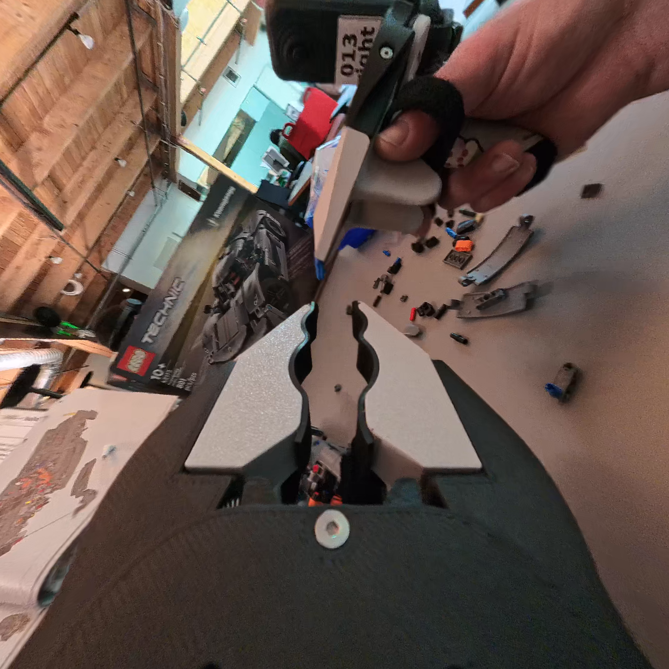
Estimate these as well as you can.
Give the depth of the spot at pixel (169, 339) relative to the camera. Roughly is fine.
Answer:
Its depth is about 47 centimeters.
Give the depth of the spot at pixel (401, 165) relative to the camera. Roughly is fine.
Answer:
Its depth is about 15 centimeters.
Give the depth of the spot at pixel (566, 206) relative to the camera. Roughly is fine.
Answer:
Its depth is about 22 centimeters.
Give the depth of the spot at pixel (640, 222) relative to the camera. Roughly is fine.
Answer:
Its depth is about 17 centimeters.
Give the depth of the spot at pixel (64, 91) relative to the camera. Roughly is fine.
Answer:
Its depth is about 351 centimeters.
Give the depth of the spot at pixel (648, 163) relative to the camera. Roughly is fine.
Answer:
Its depth is about 18 centimeters.
